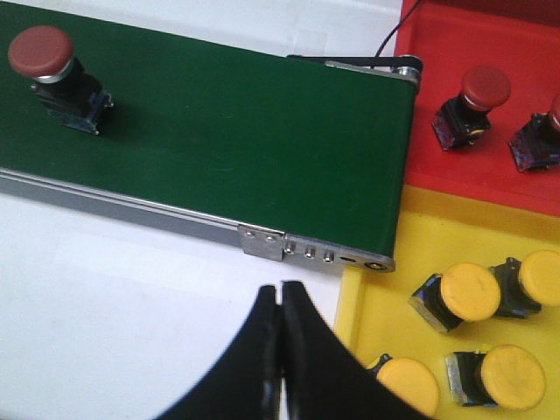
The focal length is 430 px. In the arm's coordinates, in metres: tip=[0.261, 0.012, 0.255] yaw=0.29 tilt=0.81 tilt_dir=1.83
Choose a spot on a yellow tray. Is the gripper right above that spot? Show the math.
Yellow tray: pixel (372, 329)
Going straight down, the gripper lands at: (278, 376)
Offset right in the image ≈ 0.075 m
Offset up in the image ≈ 0.034 m
Image right, in the arm's axes = (cos(yaw), sin(yaw)) = (cos(0.29), sin(0.29)) = (0.958, 0.286)
Image up, in the arm's axes = (-sin(yaw), cos(yaw)) = (-0.286, 0.958)
Move = offset right * image right + offset up * image up = 0.075 * (0.958, 0.286) + 0.034 * (-0.286, 0.958) = (0.062, 0.054) m
Goal = tip + move = (0.261, 0.012) + (0.062, 0.054) = (0.323, 0.066) m
Length of the move = sqrt(0.062^2 + 0.054^2) = 0.082 m
Lined up (within 0.02 m)? 0.082 >= 0.02, so no
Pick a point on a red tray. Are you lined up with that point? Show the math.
Red tray: pixel (517, 188)
Going straight down, the gripper lands at: (278, 376)
Offset right in the image ≈ 0.215 m
Offset up in the image ≈ 0.153 m
Image right, in the arm's axes = (cos(yaw), sin(yaw)) = (cos(0.29), sin(0.29)) = (0.958, 0.286)
Image up, in the arm's axes = (-sin(yaw), cos(yaw)) = (-0.286, 0.958)
Move = offset right * image right + offset up * image up = 0.215 * (0.958, 0.286) + 0.153 * (-0.286, 0.958) = (0.162, 0.208) m
Goal = tip + move = (0.261, 0.012) + (0.162, 0.208) = (0.423, 0.220) m
Length of the move = sqrt(0.162^2 + 0.208^2) = 0.264 m
Lined up (within 0.02 m)? 0.264 >= 0.02, so no
